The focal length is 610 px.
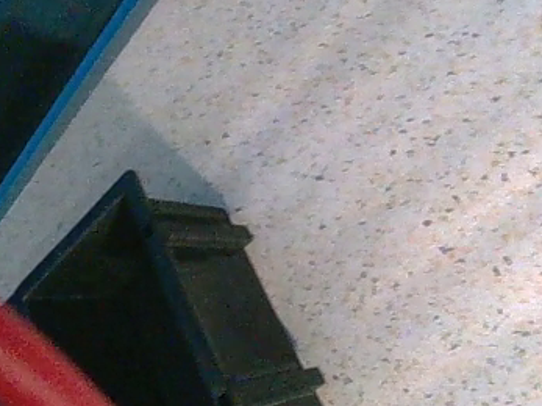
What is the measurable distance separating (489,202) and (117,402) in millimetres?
238

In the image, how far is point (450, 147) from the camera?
28.9cm

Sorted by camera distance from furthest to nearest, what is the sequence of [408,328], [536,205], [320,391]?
[320,391] > [408,328] > [536,205]

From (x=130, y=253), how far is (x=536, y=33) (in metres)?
0.24

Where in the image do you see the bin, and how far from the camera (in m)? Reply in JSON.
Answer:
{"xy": [171, 347], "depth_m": 0.381}

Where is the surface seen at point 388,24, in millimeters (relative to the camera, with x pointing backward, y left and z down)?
(-315, -60, -91)

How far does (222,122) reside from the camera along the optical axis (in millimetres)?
377

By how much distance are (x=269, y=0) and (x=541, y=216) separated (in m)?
0.20

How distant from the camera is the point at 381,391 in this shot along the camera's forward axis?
297 mm

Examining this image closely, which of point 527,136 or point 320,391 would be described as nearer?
point 527,136

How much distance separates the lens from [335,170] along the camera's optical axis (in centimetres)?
32.6

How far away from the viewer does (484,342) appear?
10.63 inches

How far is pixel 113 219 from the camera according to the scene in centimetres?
32.2

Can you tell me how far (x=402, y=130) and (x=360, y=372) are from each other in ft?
0.41

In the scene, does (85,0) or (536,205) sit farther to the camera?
(85,0)

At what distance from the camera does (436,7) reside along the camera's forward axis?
300mm

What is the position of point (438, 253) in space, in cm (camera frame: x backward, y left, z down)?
(-28.7, -7.9, 2.4)

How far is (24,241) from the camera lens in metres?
0.49
